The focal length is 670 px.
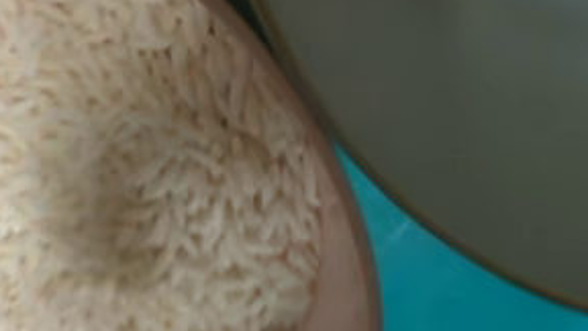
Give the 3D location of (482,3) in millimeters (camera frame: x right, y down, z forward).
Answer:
(28, -24, 95)

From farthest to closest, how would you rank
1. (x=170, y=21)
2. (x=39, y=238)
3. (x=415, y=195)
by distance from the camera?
(x=39, y=238) → (x=170, y=21) → (x=415, y=195)

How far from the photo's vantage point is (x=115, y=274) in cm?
12.1

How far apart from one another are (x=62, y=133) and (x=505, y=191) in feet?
0.239

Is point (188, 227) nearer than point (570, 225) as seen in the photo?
No

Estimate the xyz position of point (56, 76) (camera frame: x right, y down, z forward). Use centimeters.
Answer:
(-3.8, -1.4, 10.7)

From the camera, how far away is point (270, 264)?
112 millimetres

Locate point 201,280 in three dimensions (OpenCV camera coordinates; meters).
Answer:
(-0.016, 0.020, 0.117)

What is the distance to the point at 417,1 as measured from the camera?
0.291 ft

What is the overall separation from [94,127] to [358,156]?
5.9 cm

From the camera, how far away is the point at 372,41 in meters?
0.077

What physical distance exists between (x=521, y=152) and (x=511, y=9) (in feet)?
0.081

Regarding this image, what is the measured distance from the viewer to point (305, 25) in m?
0.067

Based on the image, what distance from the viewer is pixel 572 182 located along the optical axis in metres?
0.084

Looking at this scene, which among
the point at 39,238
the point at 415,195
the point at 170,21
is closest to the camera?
the point at 415,195

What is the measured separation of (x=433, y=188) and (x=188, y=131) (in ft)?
0.159

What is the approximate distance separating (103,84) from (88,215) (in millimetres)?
25

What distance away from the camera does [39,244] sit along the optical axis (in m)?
0.122

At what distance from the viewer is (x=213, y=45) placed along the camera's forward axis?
0.329 ft

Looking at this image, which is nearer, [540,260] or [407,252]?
[540,260]

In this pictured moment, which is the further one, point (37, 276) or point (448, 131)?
point (37, 276)

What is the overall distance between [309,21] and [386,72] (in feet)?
0.045

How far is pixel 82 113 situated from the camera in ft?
0.361
